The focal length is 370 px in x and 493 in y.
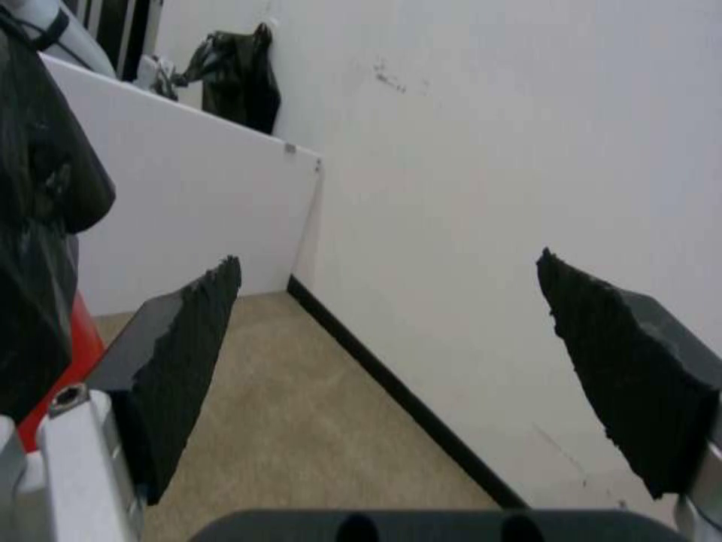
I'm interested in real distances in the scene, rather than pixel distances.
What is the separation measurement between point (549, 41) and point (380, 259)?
0.62 metres

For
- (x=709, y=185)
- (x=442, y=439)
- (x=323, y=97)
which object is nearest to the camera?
(x=709, y=185)

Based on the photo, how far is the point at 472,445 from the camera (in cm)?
102.3

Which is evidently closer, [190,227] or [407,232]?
[190,227]

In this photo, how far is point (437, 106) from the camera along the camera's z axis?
41.41 inches

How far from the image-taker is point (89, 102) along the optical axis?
0.66m

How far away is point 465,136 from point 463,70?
13.9cm

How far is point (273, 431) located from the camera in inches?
32.02

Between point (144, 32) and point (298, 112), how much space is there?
4.273 ft

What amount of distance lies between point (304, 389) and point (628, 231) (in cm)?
82.6

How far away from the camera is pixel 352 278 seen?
3.952 ft

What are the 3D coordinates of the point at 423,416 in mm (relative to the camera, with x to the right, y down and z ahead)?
(186, 321, 1083)

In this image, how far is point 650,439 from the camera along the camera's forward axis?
0.09 meters

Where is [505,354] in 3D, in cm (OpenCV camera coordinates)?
(38.3, 16.6, 97.2)

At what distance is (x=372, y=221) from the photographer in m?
1.17

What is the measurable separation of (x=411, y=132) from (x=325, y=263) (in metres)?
0.43

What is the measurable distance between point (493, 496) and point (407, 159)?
2.468 feet

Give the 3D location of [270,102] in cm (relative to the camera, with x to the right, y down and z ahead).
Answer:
(-32.9, -46.3, 132.7)

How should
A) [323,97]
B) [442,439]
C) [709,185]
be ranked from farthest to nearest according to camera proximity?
[323,97] → [442,439] → [709,185]

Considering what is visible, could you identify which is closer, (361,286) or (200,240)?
(200,240)

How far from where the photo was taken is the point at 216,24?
4.925 ft

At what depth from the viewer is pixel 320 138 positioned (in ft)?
4.15
